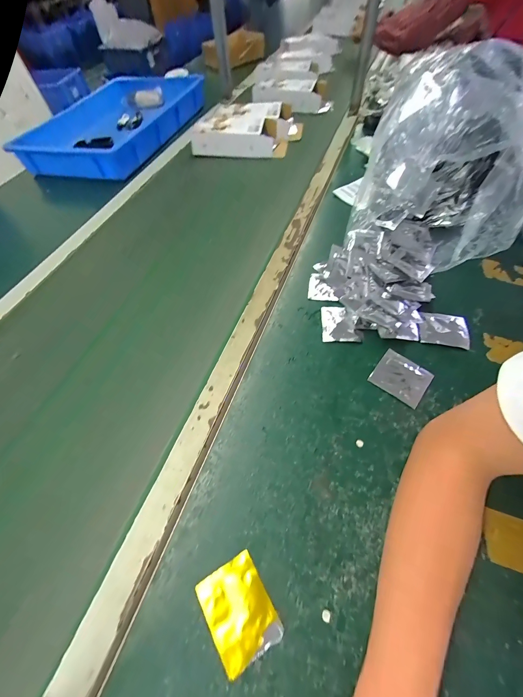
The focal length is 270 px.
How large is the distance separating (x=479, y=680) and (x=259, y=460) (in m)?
0.263

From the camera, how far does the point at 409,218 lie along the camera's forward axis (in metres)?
0.546

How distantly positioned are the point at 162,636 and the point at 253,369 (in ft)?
0.975

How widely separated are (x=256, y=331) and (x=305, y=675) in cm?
37.7

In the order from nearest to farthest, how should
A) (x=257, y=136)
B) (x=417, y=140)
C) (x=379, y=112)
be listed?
(x=417, y=140)
(x=257, y=136)
(x=379, y=112)

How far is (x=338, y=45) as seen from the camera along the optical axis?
104.9cm

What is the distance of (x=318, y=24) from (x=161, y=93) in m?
0.771

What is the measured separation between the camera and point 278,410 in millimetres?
371

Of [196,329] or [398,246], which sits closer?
[398,246]

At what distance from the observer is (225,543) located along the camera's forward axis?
0.293m

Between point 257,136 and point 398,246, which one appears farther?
point 257,136

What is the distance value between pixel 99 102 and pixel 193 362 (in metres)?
0.893

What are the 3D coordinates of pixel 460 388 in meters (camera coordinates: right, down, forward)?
(0.271, 0.056, 0.377)

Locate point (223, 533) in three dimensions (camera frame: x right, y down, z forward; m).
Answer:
(-0.041, 0.204, 0.298)

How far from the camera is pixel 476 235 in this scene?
477 mm

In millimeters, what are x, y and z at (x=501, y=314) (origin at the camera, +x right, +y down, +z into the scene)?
(381, -52, 443)

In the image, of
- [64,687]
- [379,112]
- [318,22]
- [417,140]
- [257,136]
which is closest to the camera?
[64,687]

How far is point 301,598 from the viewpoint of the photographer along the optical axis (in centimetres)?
26.8

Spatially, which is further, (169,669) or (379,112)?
(379,112)

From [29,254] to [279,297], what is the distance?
162.5 centimetres

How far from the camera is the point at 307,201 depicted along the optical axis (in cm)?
62.3

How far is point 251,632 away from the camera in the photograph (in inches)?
9.97

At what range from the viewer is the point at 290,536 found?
0.294 metres
